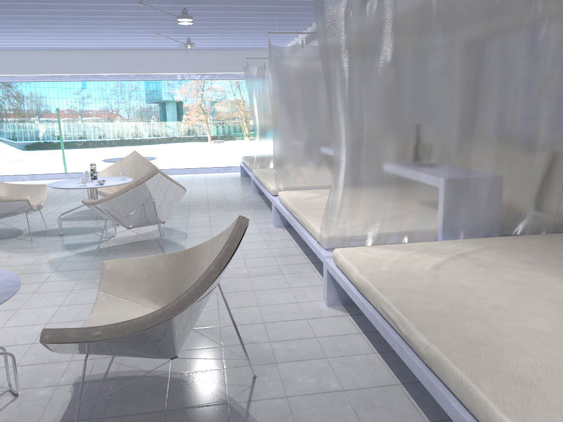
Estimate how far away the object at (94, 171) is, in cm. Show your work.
Opposite edges: (92, 163), (94, 180)
Actual span ≈ 17.6 cm
Span in the image = √((94 − 92)² + (180 − 163)²) = 17 px
Focal length ≈ 490 px
Distance from the camera = focal length × actual span ÷ span in the image = 490 × 17.6 ÷ 17 = 507.3 cm
